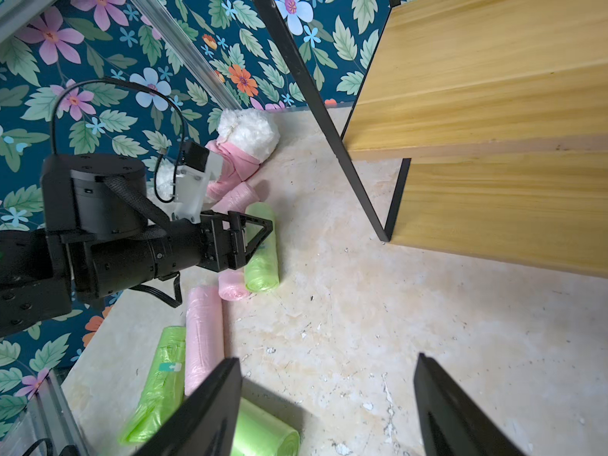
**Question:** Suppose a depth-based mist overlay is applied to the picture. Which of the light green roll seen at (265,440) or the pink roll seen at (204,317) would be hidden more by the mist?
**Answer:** the pink roll

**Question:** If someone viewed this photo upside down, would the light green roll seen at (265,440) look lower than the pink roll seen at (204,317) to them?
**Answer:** no

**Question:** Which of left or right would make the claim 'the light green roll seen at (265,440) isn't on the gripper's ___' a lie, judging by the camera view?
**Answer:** left

